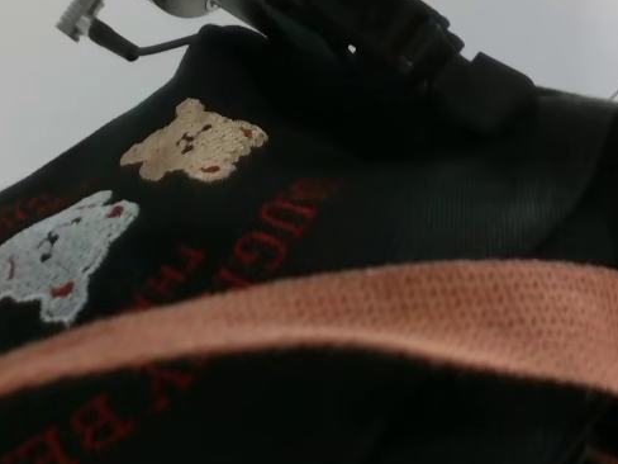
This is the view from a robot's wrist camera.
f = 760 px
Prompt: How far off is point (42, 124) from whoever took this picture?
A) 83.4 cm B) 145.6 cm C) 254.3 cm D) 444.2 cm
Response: A) 83.4 cm

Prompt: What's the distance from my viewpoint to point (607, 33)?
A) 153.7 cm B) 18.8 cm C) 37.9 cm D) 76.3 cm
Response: D) 76.3 cm

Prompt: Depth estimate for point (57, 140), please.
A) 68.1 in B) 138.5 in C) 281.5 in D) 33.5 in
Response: D) 33.5 in

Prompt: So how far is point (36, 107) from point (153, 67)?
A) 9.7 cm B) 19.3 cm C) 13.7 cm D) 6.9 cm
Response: C) 13.7 cm

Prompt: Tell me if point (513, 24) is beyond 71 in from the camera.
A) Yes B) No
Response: B) No

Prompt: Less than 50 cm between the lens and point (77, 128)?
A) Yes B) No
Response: B) No

